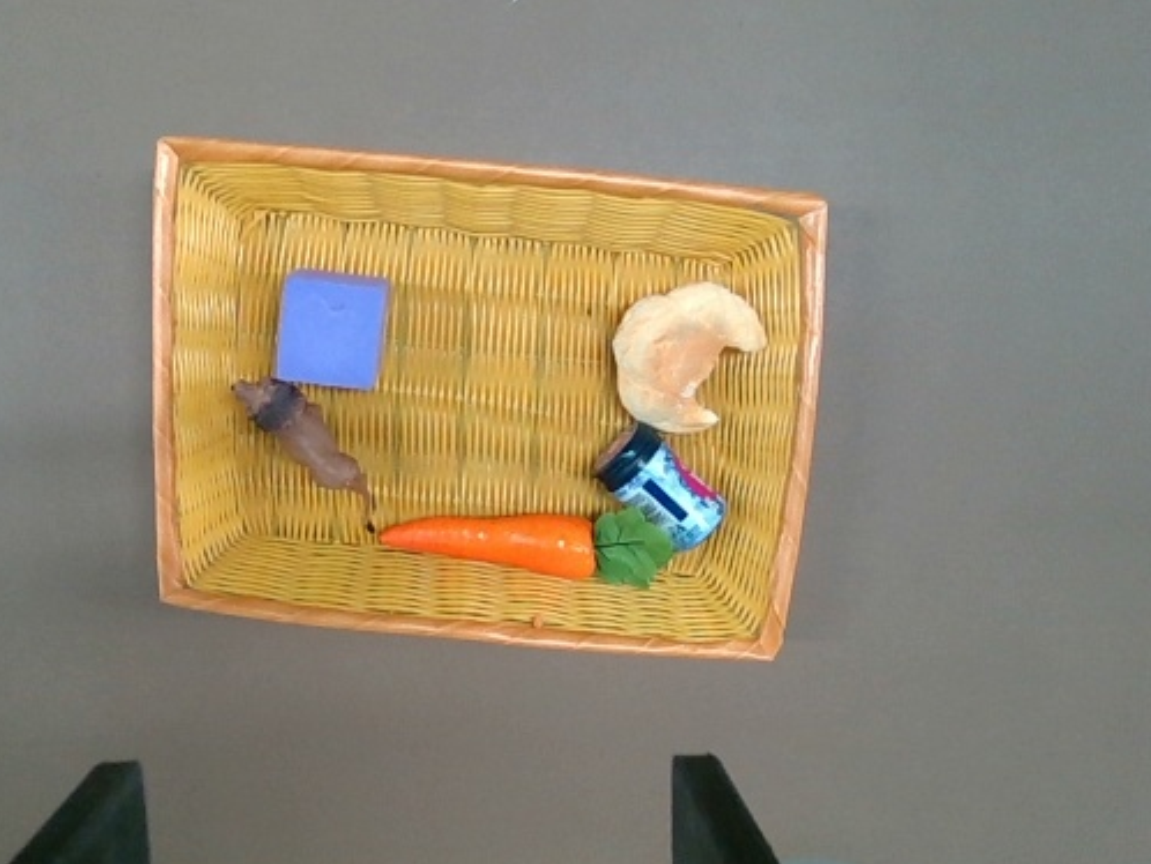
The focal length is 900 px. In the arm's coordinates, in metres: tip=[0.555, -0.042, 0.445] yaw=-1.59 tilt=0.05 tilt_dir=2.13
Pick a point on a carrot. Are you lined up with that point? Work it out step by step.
Carrot: pixel (541, 544)
Where the gripper would land: (477, 441)
Offset right in the picture ≈ 0.041 m
Offset up in the picture ≈ -0.064 m
Picture right, in the arm's axes = (cos(yaw), sin(yaw)) = (cos(-1.59), sin(-1.59)) = (-0.019, -1.000)
Picture up, in the arm's axes = (-sin(yaw), cos(yaw)) = (1.000, -0.019)
Move = offset right × picture right + offset up × picture up = 0.041 × (-0.019, -1.000) + (-0.064) × (1.000, -0.019) = (-0.065, -0.040) m
Goal = tip + move = (0.555, -0.042) + (-0.065, -0.040) = (0.490, -0.082) m
Length of the move = √((-0.065)² + (-0.040)²) = 0.076 m
Lined up (within 0.02 m)? 0.076 ≥ 0.02, so no
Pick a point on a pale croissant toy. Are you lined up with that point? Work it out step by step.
Pale croissant toy: pixel (669, 343)
Where the gripper would land: (477, 441)
Offset right in the picture ≈ 0.117 m
Offset up in the picture ≈ 0.063 m
Picture right, in the arm's axes = (cos(yaw), sin(yaw)) = (cos(-1.59), sin(-1.59)) = (-0.019, -1.000)
Picture up, in the arm's axes = (-sin(yaw), cos(yaw)) = (1.000, -0.019)
Move = offset right × picture right + offset up × picture up = 0.117 × (-0.019, -1.000) + 0.063 × (1.000, -0.019) = (0.061, -0.118) m
Goal = tip + move = (0.555, -0.042) + (0.061, -0.118) = (0.616, -0.160) m
Length of the move = √(0.061² + (-0.118)²) = 0.133 m
Lined up (within 0.02 m)? 0.133 ≥ 0.02, so no
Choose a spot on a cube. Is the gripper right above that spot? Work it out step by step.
Cube: pixel (331, 338)
Where the gripper would land: (477, 441)
Offset right in the picture ≈ -0.082 m
Offset up in the picture ≈ 0.070 m
Picture right, in the arm's axes = (cos(yaw), sin(yaw)) = (cos(-1.59), sin(-1.59)) = (-0.019, -1.000)
Picture up, in the arm's axes = (-sin(yaw), cos(yaw)) = (1.000, -0.019)
Move = offset right × picture right + offset up × picture up = -0.082 × (-0.019, -1.000) + 0.070 × (1.000, -0.019) = (0.072, 0.081) m
Goal = tip + move = (0.555, -0.042) + (0.072, 0.081) = (0.627, 0.039) m
Length of the move = √(0.072² + 0.081²) = 0.108 m
Lined up (within 0.02 m)? 0.108 ≥ 0.02, so no
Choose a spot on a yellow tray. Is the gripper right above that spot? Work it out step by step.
Yellow tray: pixel (516, 266)
Where the gripper would land: (477, 441)
Offset right in the picture ≈ 0.027 m
Offset up in the picture ≈ 0.113 m
Picture right, in the arm's axes = (cos(yaw), sin(yaw)) = (cos(-1.59), sin(-1.59)) = (-0.019, -1.000)
Picture up, in the arm's axes = (-sin(yaw), cos(yaw)) = (1.000, -0.019)
Move = offset right × picture right + offset up × picture up = 0.027 × (-0.019, -1.000) + 0.113 × (1.000, -0.019) = (0.112, -0.029) m
Goal = tip + move = (0.555, -0.042) + (0.112, -0.029) = (0.667, -0.071) m
Length of the move = √(0.112² + (-0.029)²) = 0.116 m
Lined up (within 0.02 m)? 0.116 ≥ 0.02, so no
